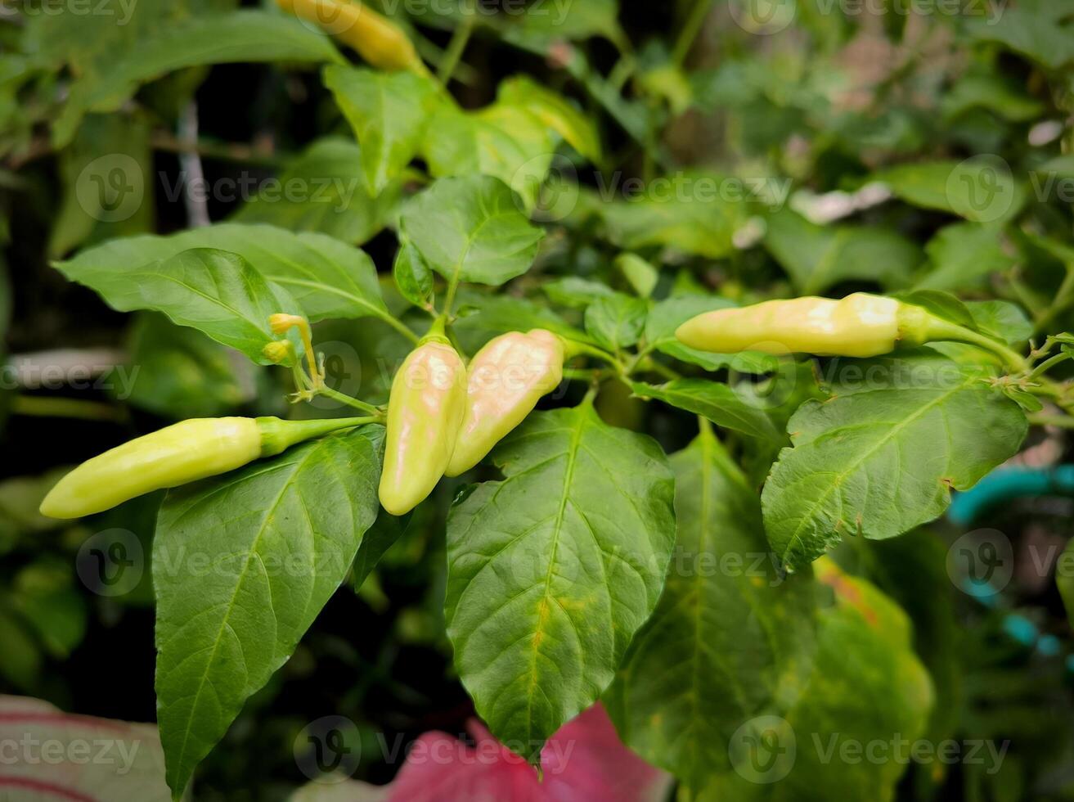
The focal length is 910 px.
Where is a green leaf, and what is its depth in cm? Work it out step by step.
Position in the image: (249, 578)
Opposite edges: (168, 781), (336, 434)
Apparent span = √((336 − 168)² + (781 − 434)²) = 386 px
True span ≈ 6.1 cm
Distance = focal length × true span / apparent span = 910 × 6.1 / 386 = 14.4 cm
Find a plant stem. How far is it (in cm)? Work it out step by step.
Position in the image: (349, 401)
Opposite edges: (318, 389), (383, 415)
Apparent span = √((383 − 318)² + (415 − 389)²) = 70 px
True span ≈ 1.2 cm
Distance = focal length × true span / apparent span = 910 × 1.2 / 70 = 15.6 cm
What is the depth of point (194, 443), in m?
0.15
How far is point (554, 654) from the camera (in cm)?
14.9
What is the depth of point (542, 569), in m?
0.15
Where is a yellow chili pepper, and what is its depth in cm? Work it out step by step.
Position in the image: (176, 459)
Opposite edges: (41, 504), (370, 421)
Apparent span = √((370 − 41)² + (504 − 421)²) = 339 px
True span ≈ 5.5 cm
Distance = focal length × true span / apparent span = 910 × 5.5 / 339 = 14.8 cm
